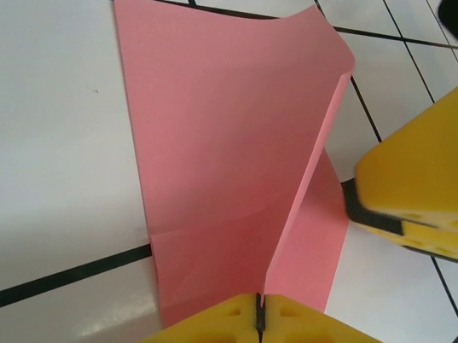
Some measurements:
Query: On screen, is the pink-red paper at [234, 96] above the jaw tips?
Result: Yes.
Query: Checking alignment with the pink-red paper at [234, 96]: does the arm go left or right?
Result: Aligning the TCP with the pink-red paper requires a shift to the left.
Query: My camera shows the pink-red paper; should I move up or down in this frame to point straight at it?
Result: To point right at the pink-red paper, the image-frame shift for the gripper is up.
